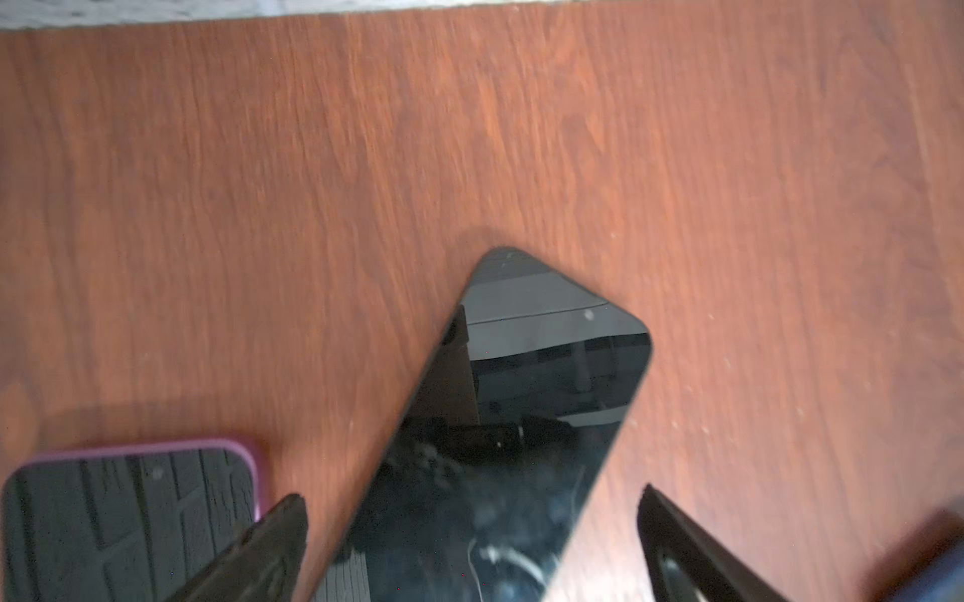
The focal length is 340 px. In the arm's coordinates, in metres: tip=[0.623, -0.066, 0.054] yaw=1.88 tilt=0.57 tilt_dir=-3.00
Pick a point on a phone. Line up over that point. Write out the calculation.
Phone: at (521, 407)
Going straight down, the gripper lands at: (466, 461)
Gap right in the image ≈ 0.021 m
Gap up in the image ≈ 0.019 m
Image right, in the arm's axes = (cos(yaw), sin(yaw)) = (cos(1.88), sin(1.88)) = (-0.304, 0.953)
Image up, in the arm's axes = (-sin(yaw), cos(yaw)) = (-0.953, -0.304)
Move = gap right * image right + gap up * image up = 0.021 * (-0.304, 0.953) + 0.019 * (-0.953, -0.304) = (-0.024, 0.014) m
Goal = tip + move = (0.623, -0.066) + (-0.024, 0.014) = (0.599, -0.052) m
Length of the move = sqrt((-0.024)^2 + 0.014^2) = 0.028 m
Already lined up (within 0.02 m)? 0.028 >= 0.02, so no
